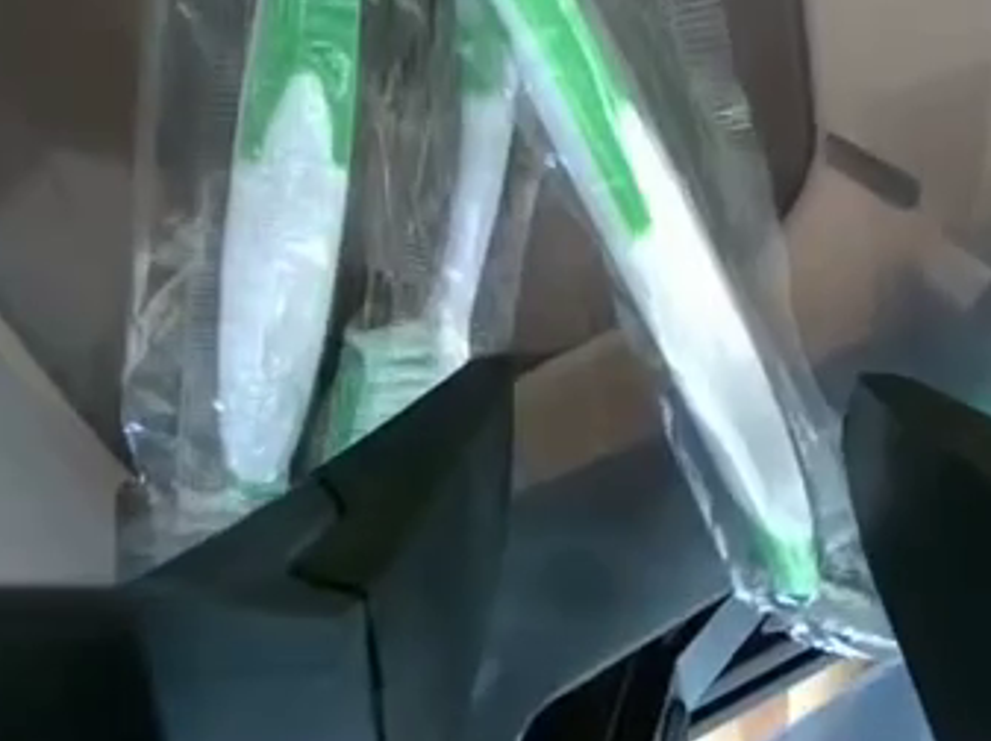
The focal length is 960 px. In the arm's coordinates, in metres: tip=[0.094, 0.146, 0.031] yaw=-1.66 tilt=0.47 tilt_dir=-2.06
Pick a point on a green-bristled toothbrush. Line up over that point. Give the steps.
Green-bristled toothbrush: pixel (286, 201)
Going straight down, the gripper lands at: (536, 215)
Offset right in the picture: about -0.035 m
Offset up in the picture: about 0.014 m
Picture right, in the arm's axes = (cos(yaw), sin(yaw)) = (cos(-1.66), sin(-1.66)) = (-0.089, -0.996)
Picture up, in the arm's axes = (-sin(yaw), cos(yaw)) = (0.996, -0.089)
Move = offset right * picture right + offset up * picture up = -0.035 * (-0.089, -0.996) + 0.014 * (0.996, -0.089) = (0.017, 0.034) m
New position = tip + move = (0.094, 0.146) + (0.017, 0.034) = (0.111, 0.180) m
Distance to move = sqrt(0.017^2 + 0.034^2) = 0.038 m
Lined up before the move (within 0.02 m)? 0.038 >= 0.02, so no
